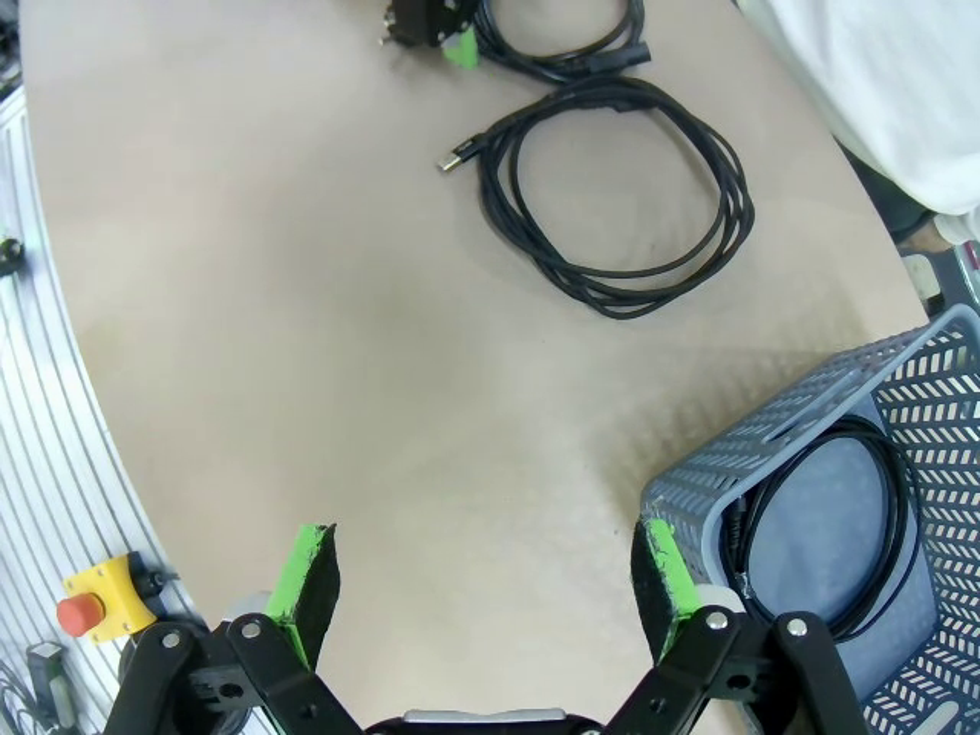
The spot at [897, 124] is 0.058 metres above the work surface.
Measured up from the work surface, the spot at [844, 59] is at 0.057 metres.
